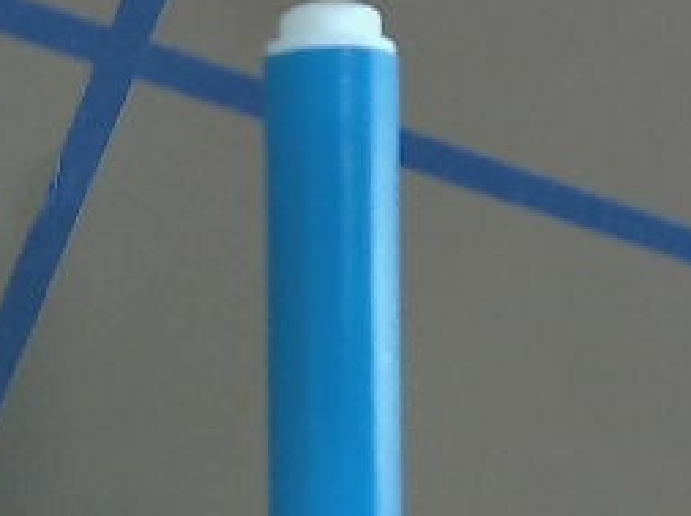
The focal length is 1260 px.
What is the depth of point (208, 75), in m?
0.306
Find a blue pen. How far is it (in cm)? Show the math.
Position in the image: (329, 58)
Edge pixels: (271, 422), (397, 421)
Span in pixels = √((397 − 271)² + (422 − 421)²) = 126 px
Physical span ≈ 1.2 cm
Depth = focal length × physical span / span in pixels = 1260 × 1.2 / 126 = 12.0 cm
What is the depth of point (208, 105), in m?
0.309
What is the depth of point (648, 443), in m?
0.377
